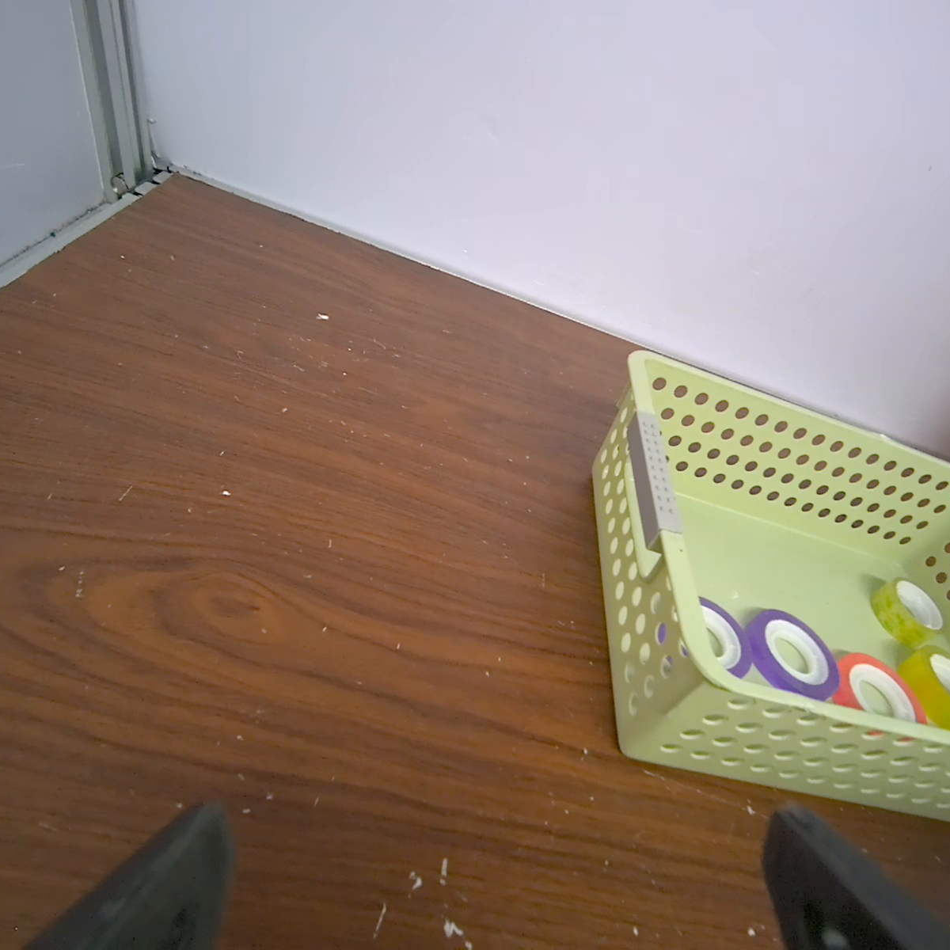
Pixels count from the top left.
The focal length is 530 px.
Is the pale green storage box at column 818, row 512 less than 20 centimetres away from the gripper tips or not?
no
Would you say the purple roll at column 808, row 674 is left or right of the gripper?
right
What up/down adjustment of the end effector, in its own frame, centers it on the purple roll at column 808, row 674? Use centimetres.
down by 12.5 centimetres
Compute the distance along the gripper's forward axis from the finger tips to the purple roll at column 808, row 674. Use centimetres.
16.6 centimetres
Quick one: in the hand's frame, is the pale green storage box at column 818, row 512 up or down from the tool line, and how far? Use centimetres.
down by 9.3 centimetres
